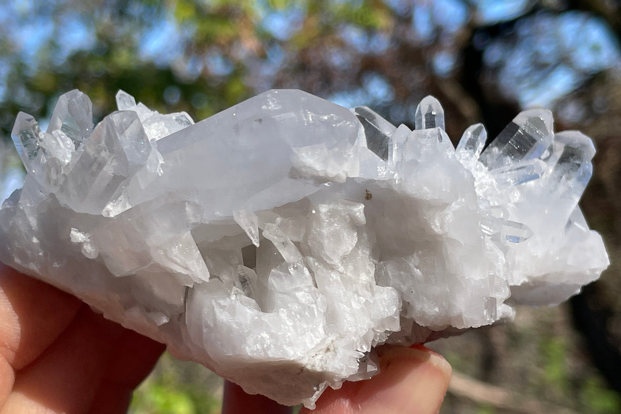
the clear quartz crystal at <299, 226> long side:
0.089 meters
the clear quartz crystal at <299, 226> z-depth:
0.088 meters
